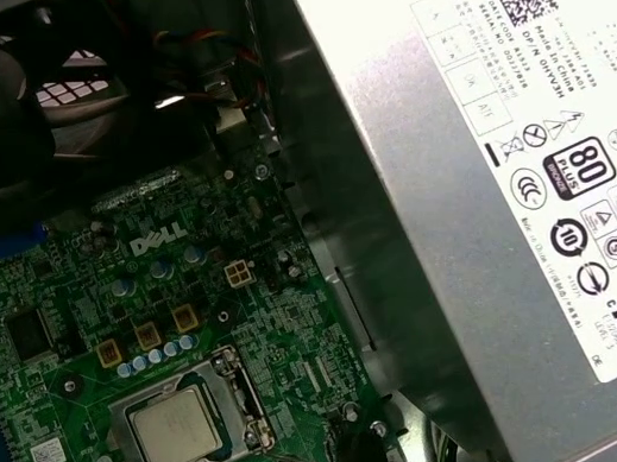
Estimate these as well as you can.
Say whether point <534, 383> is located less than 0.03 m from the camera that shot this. no
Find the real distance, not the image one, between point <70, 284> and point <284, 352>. about 0.103 m
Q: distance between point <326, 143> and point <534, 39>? about 0.051 m
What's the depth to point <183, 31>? about 0.160 m
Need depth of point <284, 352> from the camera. about 0.214 m
